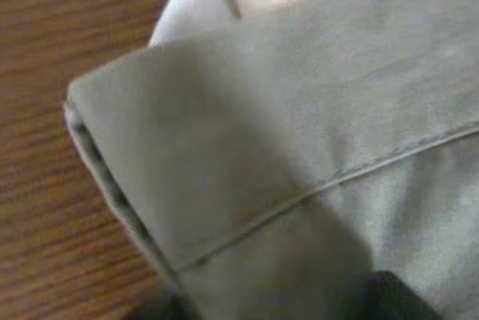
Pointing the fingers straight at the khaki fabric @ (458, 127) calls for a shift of 3.6 cm right and 3.1 cm up.
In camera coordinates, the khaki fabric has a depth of 9.5 cm.
